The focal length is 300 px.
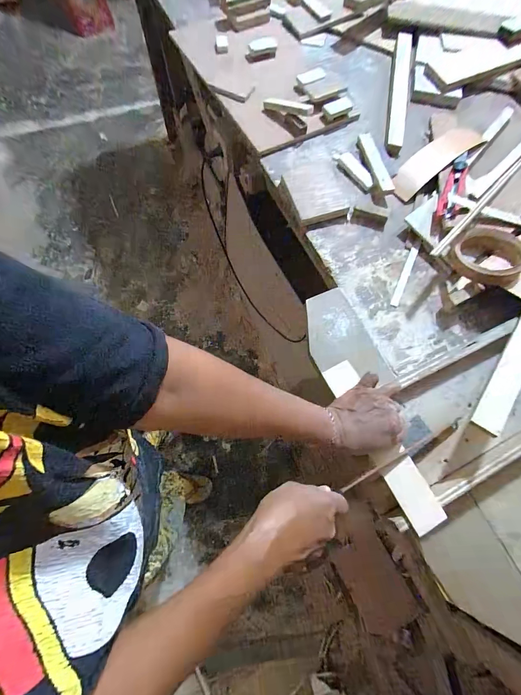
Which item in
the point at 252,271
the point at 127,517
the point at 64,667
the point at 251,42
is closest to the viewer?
the point at 64,667

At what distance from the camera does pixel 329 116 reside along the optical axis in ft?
2.019

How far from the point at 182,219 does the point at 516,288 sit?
1348 millimetres

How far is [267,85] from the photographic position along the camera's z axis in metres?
0.766

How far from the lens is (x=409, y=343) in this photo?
0.474m

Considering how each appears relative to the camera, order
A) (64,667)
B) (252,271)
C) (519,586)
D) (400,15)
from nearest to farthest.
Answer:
(64,667), (519,586), (400,15), (252,271)

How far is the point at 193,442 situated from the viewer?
45.65 inches

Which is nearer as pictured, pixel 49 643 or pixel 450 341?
pixel 49 643

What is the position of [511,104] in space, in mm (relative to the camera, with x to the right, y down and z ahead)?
(532, -514, 645)

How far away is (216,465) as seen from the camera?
1151mm

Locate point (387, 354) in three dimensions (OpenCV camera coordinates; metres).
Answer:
(0.195, 0.010, 0.466)

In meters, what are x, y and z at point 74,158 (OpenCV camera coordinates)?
(-0.967, -0.978, 1.578)

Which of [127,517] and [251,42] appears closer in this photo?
[127,517]

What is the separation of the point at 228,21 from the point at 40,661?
1089 mm

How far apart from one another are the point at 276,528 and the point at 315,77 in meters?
0.815

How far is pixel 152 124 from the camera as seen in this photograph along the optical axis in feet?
5.577

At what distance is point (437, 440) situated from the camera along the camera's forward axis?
1.344ft

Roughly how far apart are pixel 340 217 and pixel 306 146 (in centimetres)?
18.0

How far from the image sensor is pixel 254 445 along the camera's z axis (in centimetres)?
116.5

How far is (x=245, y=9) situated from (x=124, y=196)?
1.022 meters

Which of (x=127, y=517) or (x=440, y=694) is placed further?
(x=440, y=694)

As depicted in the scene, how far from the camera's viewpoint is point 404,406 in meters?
0.425

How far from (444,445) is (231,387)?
32.4cm
